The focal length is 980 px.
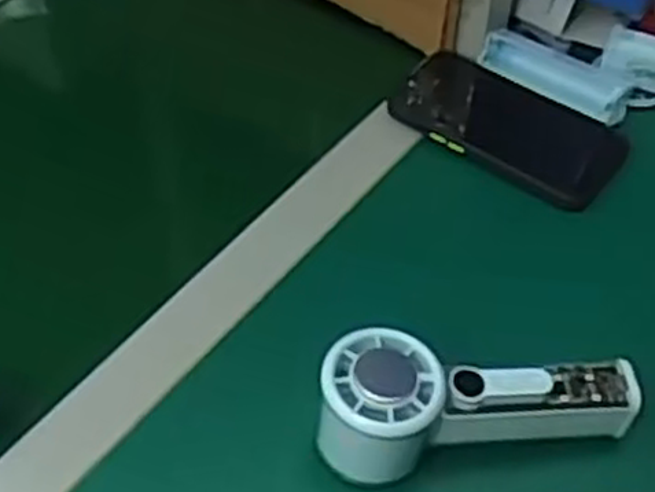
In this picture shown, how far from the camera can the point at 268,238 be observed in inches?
24.15

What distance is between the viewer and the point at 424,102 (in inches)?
28.66

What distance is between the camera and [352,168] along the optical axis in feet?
2.15

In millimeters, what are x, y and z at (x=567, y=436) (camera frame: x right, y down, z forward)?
(119, 94, 495)

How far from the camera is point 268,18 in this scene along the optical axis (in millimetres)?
796

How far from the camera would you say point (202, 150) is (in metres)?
0.95

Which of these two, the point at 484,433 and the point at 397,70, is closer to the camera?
the point at 484,433

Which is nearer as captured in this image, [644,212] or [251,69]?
[644,212]

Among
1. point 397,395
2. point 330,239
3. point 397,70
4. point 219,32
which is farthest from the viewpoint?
point 219,32

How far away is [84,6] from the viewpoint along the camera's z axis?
0.85 meters

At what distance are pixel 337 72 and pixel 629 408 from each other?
420 millimetres

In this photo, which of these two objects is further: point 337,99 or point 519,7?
point 337,99

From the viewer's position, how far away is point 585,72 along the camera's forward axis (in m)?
0.66

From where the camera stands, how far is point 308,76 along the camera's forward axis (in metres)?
0.83

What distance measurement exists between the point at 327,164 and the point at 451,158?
0.08 meters

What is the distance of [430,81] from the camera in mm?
706

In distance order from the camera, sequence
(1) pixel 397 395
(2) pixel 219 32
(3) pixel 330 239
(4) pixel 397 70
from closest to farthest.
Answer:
1. (1) pixel 397 395
2. (3) pixel 330 239
3. (4) pixel 397 70
4. (2) pixel 219 32

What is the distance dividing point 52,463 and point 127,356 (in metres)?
0.07

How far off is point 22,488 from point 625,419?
0.30m

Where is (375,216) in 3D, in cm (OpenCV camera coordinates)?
(3.2, -2.0, 64.6)

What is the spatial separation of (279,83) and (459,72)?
8.66 inches

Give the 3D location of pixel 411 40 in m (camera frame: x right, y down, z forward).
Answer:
(0.061, -0.149, 0.706)

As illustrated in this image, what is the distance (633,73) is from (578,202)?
11.0cm
